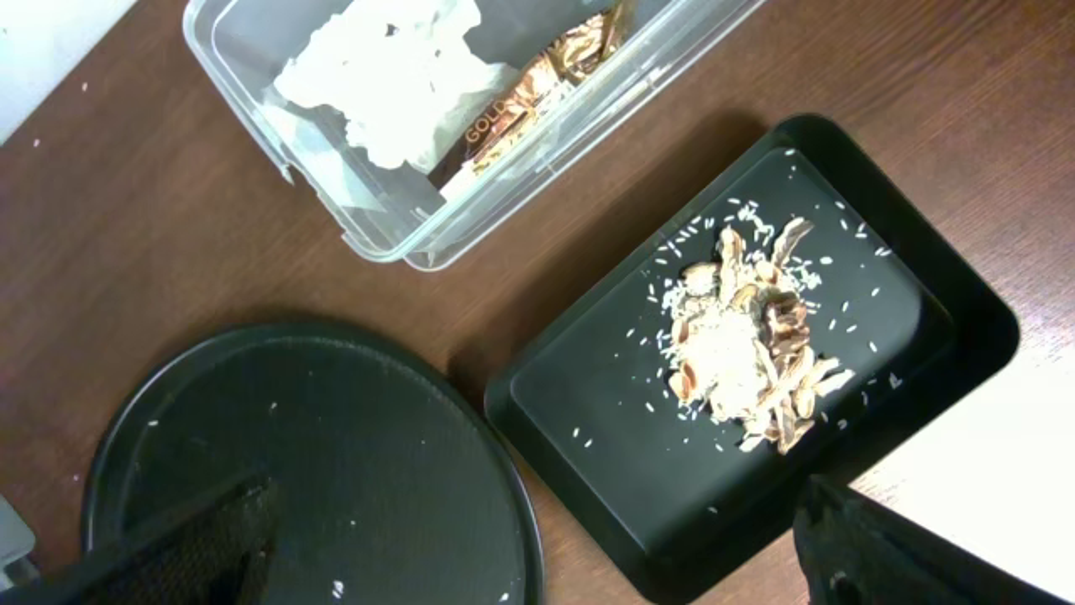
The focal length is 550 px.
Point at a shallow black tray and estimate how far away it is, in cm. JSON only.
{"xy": [681, 501], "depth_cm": 36.8}
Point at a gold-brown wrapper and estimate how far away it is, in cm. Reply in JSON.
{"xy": [583, 47], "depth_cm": 33.7}
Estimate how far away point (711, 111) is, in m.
0.358
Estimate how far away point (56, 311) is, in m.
0.441
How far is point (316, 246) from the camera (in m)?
0.404
